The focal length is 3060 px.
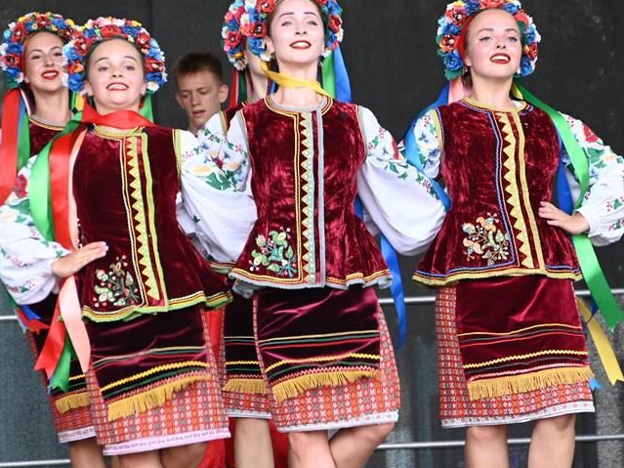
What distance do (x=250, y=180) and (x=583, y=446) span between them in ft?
12.6

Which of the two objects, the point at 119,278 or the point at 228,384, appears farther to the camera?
the point at 228,384

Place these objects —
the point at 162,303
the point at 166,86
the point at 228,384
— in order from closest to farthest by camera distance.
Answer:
the point at 162,303 → the point at 228,384 → the point at 166,86

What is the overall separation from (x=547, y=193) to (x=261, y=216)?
0.96 metres

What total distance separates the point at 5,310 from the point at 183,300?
376cm

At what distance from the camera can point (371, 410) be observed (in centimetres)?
778

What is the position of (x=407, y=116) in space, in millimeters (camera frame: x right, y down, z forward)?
(361, -442, 11531)

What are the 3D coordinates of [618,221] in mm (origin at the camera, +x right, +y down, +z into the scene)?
(859, -36, 8564)

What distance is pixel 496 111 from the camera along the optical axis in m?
8.44

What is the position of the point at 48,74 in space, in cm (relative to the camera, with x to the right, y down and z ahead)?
(-83, -50, 962)

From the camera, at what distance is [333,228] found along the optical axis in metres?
7.77

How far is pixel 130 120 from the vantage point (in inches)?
308

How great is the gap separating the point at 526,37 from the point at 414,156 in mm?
553

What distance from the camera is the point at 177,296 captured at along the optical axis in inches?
298

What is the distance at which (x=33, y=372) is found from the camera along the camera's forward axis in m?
11.2

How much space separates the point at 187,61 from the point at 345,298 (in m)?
2.92

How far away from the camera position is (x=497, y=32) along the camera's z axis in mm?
8516

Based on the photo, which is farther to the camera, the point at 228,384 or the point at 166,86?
the point at 166,86

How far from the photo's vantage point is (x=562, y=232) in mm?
8431

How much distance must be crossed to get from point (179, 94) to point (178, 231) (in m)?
2.91

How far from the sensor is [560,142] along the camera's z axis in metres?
8.56

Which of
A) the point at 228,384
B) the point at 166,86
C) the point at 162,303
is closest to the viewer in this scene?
the point at 162,303

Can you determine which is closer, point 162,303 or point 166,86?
point 162,303
